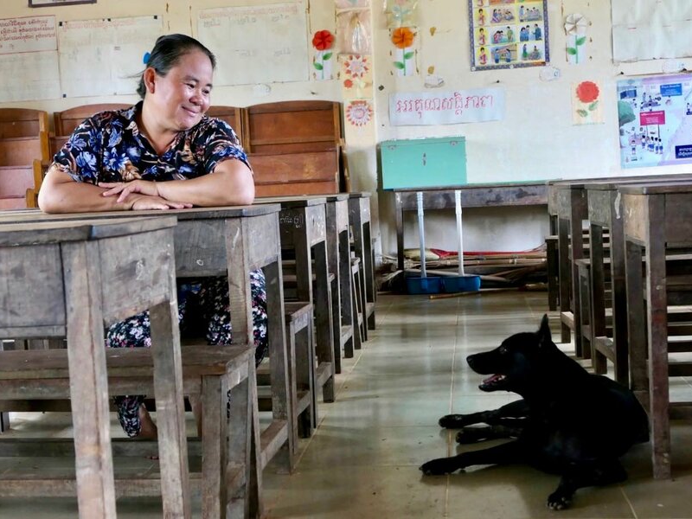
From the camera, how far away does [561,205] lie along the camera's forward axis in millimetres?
4093

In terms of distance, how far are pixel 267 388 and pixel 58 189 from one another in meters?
1.24

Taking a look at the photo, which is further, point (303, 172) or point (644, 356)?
point (303, 172)

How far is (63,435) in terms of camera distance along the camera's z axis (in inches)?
114

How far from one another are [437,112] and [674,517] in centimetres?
543

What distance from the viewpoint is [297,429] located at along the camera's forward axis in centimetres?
261

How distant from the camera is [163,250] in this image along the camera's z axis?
4.86 feet

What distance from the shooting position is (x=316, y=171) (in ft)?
22.5

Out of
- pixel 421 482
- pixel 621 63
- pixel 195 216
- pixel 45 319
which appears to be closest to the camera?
pixel 45 319

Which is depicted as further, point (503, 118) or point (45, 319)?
point (503, 118)

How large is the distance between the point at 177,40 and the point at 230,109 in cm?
473

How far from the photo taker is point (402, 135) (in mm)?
7115

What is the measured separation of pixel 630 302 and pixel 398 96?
484 centimetres

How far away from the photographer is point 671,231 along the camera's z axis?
6.81ft

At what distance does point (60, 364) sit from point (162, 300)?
0.64 metres

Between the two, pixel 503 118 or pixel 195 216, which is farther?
pixel 503 118

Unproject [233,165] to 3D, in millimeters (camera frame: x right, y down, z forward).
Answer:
(-323, -268, 2364)

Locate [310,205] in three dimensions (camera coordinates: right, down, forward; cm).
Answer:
(-12, -19, 288)

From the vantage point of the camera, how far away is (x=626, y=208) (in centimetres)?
238

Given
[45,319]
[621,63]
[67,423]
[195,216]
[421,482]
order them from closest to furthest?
[45,319]
[195,216]
[421,482]
[67,423]
[621,63]

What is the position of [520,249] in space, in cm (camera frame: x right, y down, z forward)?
(150, -9, 717)

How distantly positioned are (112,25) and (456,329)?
4510 mm

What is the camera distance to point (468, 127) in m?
7.03
